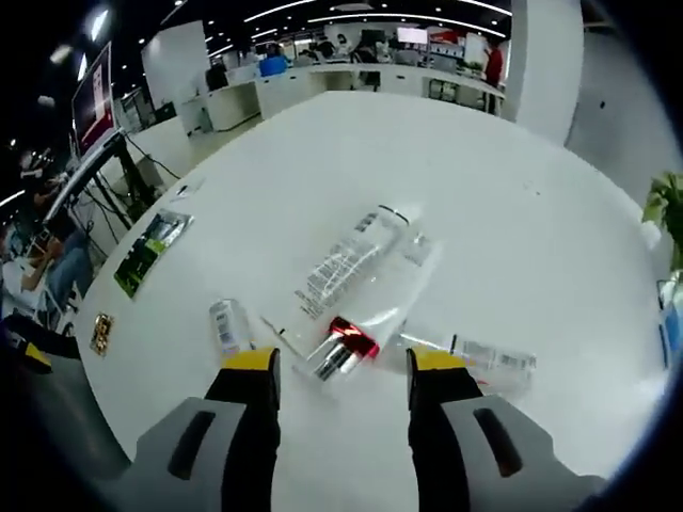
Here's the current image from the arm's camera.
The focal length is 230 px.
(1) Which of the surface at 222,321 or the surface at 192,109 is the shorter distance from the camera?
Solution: surface at 222,321
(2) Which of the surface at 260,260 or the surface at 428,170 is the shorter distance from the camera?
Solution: surface at 260,260
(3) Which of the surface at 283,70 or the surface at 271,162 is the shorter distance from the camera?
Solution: surface at 271,162
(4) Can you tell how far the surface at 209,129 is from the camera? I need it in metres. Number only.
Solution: 3.046
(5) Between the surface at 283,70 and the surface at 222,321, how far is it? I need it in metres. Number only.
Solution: 3.178
